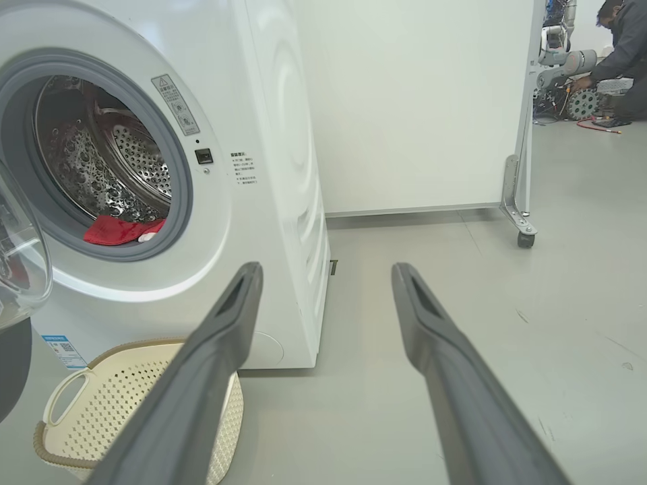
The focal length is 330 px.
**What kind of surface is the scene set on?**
A smooth, light grey floor

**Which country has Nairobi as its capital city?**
Nairobi is the capital city of Kenya.

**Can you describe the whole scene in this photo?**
A white front-loading washing machine stands with its round door open and something red inside the drum, and a cream basket sits on the floor in front of it. Two dark gripper fingers reach in from the bottom edge, and a white board on a wheeled frame stands behind. In the far background, a person is bending down beside some equipment.

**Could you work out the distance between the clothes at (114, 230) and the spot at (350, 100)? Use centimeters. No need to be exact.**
70 cm

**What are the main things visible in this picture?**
Washing machine, basket, red fabric, wheeled white board, gripper fingers, person

